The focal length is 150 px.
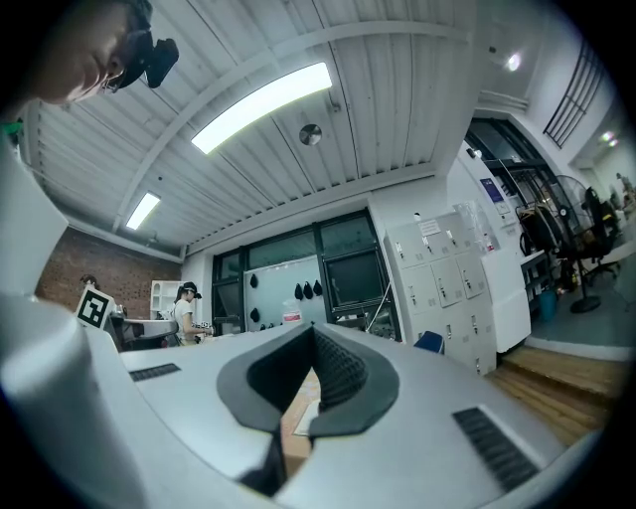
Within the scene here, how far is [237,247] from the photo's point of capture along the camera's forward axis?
10.251 feet

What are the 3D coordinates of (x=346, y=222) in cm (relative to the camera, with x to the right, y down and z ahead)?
(53.5, -50.3, 259.7)

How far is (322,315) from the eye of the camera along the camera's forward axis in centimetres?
221.9

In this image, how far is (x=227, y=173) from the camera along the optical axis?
169.4 cm

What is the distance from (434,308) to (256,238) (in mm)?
2988

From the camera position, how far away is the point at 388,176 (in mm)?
2036

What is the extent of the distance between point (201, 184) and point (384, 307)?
3109mm

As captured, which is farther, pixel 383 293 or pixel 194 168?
pixel 383 293

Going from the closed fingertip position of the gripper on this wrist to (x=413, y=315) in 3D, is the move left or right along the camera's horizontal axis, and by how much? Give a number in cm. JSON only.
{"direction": "right", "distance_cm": 91.1}

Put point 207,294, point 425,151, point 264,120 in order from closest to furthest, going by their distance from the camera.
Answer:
point 264,120
point 425,151
point 207,294

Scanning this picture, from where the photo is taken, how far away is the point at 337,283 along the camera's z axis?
7.848 feet

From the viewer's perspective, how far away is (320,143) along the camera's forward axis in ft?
5.110

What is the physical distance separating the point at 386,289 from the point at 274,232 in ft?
7.014

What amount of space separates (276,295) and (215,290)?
5.680 feet

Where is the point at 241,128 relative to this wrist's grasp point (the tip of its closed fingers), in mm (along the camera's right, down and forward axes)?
(-579, -1019, 819)

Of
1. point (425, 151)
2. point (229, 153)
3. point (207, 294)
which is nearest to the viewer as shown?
point (229, 153)

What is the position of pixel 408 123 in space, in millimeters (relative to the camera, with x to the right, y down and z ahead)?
(1114, -1522, 1307)

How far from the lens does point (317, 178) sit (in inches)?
82.17

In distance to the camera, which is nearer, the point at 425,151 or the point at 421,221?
the point at 421,221

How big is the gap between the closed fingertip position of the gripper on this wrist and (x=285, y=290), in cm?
255.9

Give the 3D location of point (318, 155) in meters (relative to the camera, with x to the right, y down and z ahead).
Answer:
(0.032, -1.202, 1.715)

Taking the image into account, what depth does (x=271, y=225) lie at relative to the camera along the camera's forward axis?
2.577 m

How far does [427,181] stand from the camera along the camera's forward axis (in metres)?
1.898

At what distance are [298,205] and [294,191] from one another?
240 mm

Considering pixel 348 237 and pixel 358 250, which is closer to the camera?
pixel 358 250

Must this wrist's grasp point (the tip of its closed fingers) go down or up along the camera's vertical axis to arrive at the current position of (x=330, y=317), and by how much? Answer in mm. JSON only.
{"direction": "down", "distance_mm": 919}

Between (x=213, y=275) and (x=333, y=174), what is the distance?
342.0 cm
